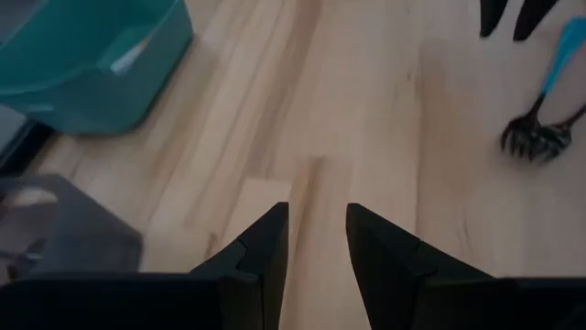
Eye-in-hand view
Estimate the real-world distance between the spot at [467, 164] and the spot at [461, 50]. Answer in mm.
121
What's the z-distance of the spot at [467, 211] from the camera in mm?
198
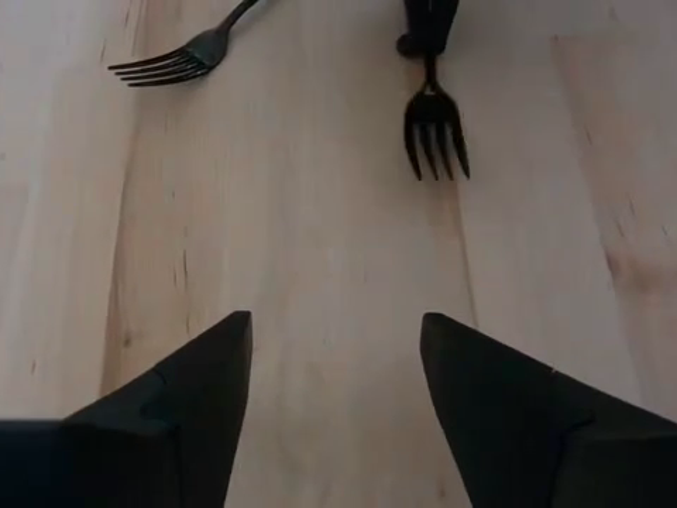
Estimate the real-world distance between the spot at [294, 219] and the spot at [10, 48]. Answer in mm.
190
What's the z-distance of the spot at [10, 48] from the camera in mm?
228
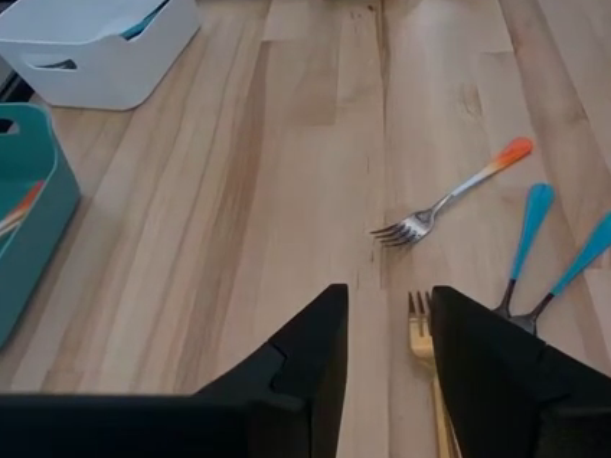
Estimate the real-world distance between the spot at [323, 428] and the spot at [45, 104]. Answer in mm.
560
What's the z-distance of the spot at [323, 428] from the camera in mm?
70
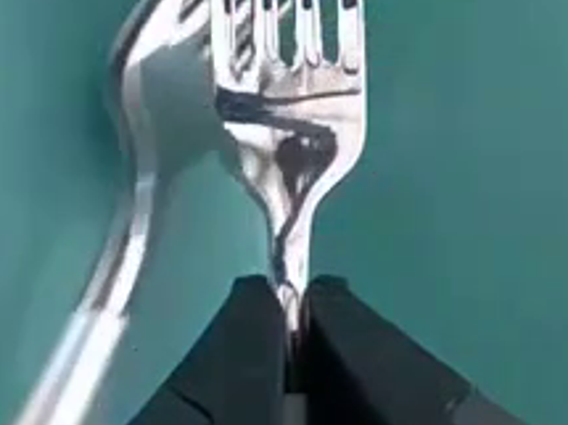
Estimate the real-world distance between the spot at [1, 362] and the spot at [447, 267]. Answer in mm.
78
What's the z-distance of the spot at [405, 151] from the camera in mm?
161
